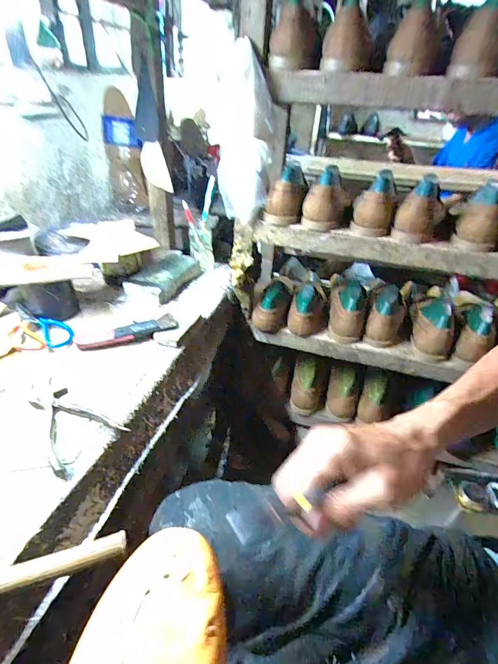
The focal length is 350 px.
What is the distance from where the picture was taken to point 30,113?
905mm

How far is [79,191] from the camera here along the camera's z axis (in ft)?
3.768

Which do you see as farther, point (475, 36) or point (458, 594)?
point (475, 36)

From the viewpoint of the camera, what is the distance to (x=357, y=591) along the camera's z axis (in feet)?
1.138

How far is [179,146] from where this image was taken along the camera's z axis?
1310mm

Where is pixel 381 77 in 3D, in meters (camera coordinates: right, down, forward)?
(0.206, -0.397, 0.565)

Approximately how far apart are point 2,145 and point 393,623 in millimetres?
1218

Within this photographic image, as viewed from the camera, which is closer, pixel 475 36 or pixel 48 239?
pixel 475 36

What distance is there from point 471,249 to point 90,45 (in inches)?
52.03

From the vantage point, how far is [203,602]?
0.248 metres

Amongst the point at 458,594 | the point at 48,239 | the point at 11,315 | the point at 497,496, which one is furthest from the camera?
the point at 48,239

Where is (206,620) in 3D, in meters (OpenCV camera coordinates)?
(-0.030, 0.203, 0.239)

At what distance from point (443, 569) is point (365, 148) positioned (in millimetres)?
1958

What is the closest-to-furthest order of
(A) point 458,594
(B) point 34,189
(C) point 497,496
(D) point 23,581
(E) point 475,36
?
1. (D) point 23,581
2. (A) point 458,594
3. (E) point 475,36
4. (C) point 497,496
5. (B) point 34,189

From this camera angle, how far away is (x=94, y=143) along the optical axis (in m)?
1.160

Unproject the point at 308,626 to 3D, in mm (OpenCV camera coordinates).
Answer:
(60, 296, 343)

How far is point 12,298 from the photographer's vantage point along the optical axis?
0.704m

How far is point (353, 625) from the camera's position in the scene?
34.0 centimetres

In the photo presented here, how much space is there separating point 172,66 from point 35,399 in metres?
1.704

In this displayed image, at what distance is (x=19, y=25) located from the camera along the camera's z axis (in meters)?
0.883

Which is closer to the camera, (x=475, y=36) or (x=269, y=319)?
(x=475, y=36)

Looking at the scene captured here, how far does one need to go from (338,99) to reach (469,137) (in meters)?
0.973

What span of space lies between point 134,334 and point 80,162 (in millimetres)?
818
